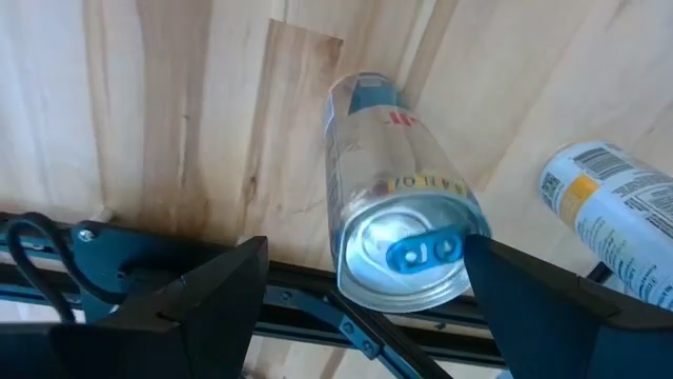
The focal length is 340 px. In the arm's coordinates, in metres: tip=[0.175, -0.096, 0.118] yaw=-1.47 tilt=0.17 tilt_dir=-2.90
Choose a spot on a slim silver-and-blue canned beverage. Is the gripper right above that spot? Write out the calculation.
Slim silver-and-blue canned beverage: at (394, 200)
Spot straight below the gripper: (370, 251)
Error right in the image ≈ 0.006 m
Error up in the image ≈ 0.019 m
Image right, in the arm's axes = (cos(yaw), sin(yaw)) = (cos(-1.47), sin(-1.47)) = (0.101, -0.995)
Image up, in the arm's axes = (-sin(yaw), cos(yaw)) = (0.995, 0.101)
Move = error right * image right + error up * image up = 0.006 * (0.101, -0.995) + 0.019 * (0.995, 0.101) = (0.020, -0.004) m
Goal = tip + move = (0.175, -0.096) + (0.020, -0.004) = (0.195, -0.100) m
Distance to move = sqrt(0.020^2 + (-0.004)^2) = 0.02040 m
Lined up (within 0.02 m)? 0.02040 >= 0.02, so no
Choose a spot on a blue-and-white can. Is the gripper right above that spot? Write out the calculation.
Blue-and-white can: at (610, 211)
Spot straight below the gripper: (370, 251)
Error right in the image ≈ 0.144 m
Error up in the image ≈ -0.034 m (measured in the arm's xy plane; from this camera angle, the point appears above the landing spot)
Image right, in the arm's axes = (cos(yaw), sin(yaw)) = (cos(-1.47), sin(-1.47)) = (0.101, -0.995)
Image up, in the arm's axes = (-sin(yaw), cos(yaw)) = (0.995, 0.101)
Move = error right * image right + error up * image up = 0.144 * (0.101, -0.995) + (-0.034) * (0.995, 0.101) = (-0.019, -0.147) m
Goal = tip + move = (0.175, -0.096) + (-0.019, -0.147) = (0.156, -0.243) m
Distance to move = sqrt((-0.019)^2 + (-0.147)^2) = 0.148 m
Lined up (within 0.02 m)? 0.148 >= 0.02, so no
